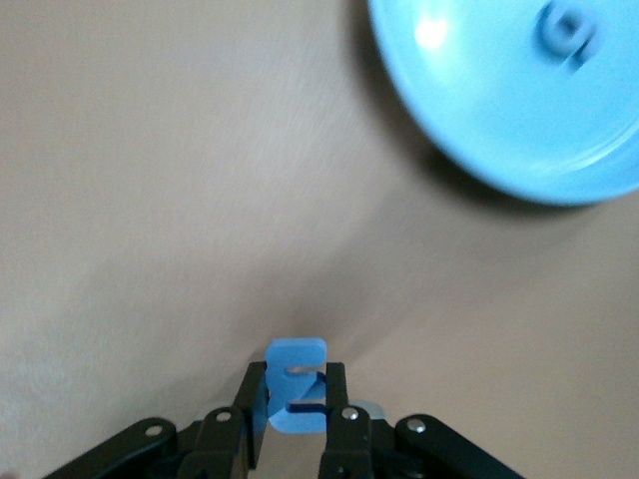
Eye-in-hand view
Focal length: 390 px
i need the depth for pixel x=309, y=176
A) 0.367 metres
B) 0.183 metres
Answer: B) 0.183 metres
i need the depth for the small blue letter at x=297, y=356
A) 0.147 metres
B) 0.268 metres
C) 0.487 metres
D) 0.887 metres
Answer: A) 0.147 metres
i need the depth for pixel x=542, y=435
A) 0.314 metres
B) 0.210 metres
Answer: B) 0.210 metres
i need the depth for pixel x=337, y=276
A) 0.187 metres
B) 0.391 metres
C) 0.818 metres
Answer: A) 0.187 metres
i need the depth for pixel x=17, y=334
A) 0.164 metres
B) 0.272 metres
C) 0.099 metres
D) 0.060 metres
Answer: A) 0.164 metres
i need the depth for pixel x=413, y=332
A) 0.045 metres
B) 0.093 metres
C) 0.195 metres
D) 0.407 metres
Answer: C) 0.195 metres
